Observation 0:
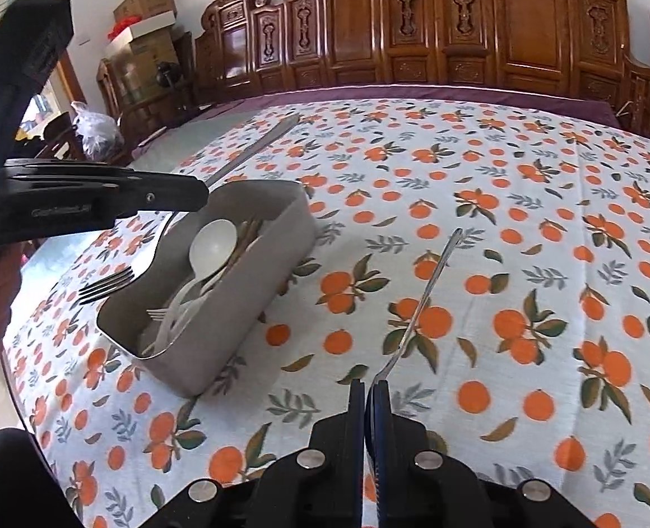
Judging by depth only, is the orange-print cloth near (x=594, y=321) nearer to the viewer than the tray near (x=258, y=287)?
yes

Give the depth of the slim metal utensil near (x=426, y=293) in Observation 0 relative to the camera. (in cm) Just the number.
25

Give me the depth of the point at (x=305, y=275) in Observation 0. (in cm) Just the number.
30

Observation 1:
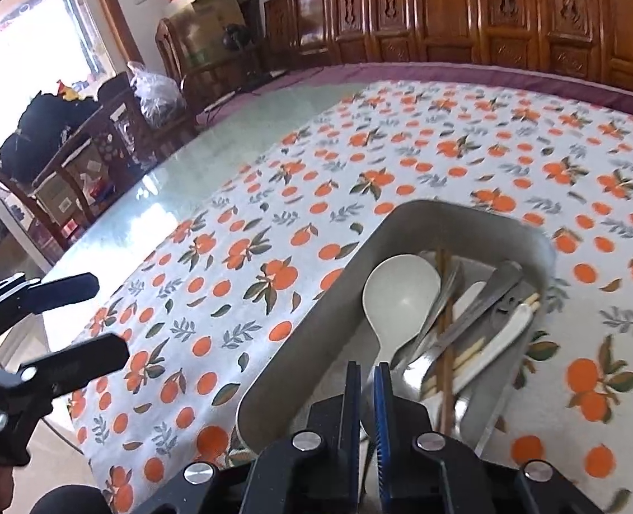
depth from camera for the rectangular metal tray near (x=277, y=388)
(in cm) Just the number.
19

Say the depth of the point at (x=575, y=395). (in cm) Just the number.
16

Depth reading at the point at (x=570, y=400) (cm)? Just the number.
16

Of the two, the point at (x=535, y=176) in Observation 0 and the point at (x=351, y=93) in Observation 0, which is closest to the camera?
point at (x=535, y=176) in Observation 0

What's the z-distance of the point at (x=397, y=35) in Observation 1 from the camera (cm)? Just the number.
120

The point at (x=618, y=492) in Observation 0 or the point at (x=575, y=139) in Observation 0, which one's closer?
point at (x=618, y=492) in Observation 0

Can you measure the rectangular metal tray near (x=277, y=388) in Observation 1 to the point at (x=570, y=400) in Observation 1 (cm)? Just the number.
18

